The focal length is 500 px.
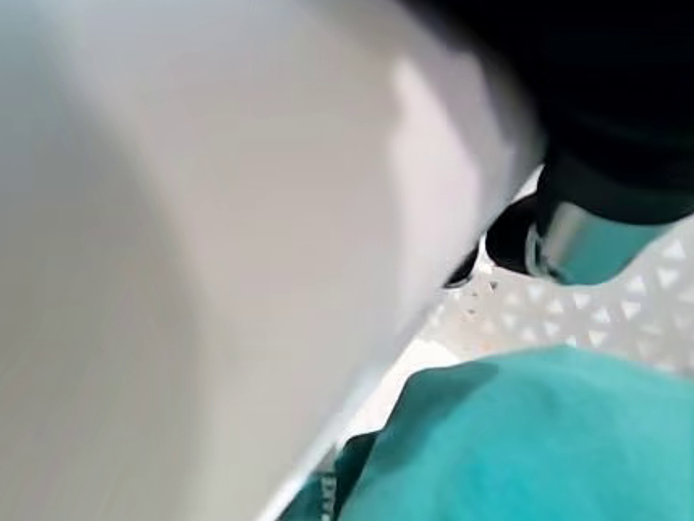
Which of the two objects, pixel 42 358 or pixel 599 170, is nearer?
pixel 42 358

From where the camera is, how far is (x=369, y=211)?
2.39 inches

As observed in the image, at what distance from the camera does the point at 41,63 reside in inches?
1.82

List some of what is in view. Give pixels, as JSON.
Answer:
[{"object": "teal cloth", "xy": [554, 489]}]

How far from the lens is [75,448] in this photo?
0.115ft

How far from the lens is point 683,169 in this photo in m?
0.071

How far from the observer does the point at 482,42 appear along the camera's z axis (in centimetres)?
6.7

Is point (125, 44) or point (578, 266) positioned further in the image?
point (578, 266)

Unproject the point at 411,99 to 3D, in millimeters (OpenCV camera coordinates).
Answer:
(8, -20, 63)

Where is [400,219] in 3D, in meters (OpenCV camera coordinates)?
(0.007, -0.005, 0.063)

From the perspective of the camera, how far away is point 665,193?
78mm

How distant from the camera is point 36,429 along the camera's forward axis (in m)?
0.032

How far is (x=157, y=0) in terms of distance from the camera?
0.050m

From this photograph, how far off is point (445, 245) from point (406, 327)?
1.3cm

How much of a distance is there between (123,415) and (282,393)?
17 millimetres

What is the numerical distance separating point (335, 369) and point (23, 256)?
3.5cm

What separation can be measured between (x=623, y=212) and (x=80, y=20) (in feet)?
0.278

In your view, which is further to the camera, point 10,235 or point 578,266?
point 578,266
